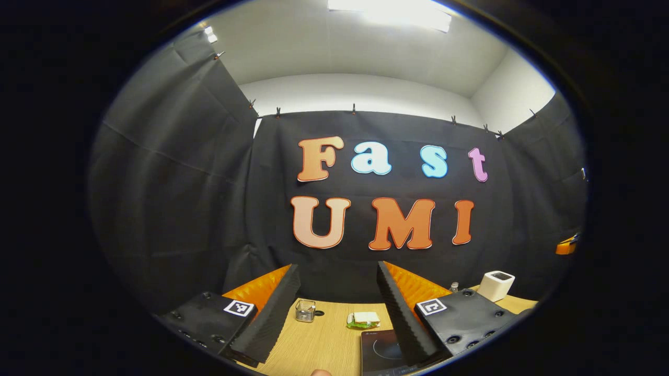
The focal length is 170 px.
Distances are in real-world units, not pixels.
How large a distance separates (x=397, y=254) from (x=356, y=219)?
1.063 ft

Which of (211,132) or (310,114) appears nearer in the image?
(211,132)

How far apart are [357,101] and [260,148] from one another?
207.6 cm

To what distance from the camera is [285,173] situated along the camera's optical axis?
102.6 centimetres

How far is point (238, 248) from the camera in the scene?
0.762 meters

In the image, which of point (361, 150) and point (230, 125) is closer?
point (230, 125)

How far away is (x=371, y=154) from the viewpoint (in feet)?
3.259

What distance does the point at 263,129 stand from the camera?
1.115 m

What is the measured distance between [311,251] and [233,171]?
0.673 m

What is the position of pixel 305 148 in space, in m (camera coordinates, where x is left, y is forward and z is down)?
(0.186, 1.071, -0.322)

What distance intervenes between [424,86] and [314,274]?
3890 millimetres

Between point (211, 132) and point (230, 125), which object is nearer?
point (211, 132)

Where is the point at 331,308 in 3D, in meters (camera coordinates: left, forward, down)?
(0.009, 0.663, 0.695)

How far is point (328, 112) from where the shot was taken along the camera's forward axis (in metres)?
1.184

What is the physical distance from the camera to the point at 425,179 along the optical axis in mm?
889

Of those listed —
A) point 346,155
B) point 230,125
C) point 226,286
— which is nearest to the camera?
point 226,286

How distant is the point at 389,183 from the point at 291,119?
3.040 feet

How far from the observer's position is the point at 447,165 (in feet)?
2.951

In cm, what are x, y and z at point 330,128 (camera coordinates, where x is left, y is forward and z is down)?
(2.0, 111.4, -49.9)

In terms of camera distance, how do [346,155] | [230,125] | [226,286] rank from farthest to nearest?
[346,155], [230,125], [226,286]

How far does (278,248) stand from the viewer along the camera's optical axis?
0.910 meters

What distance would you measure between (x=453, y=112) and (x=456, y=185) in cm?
258.7

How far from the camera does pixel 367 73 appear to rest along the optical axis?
253.3 cm
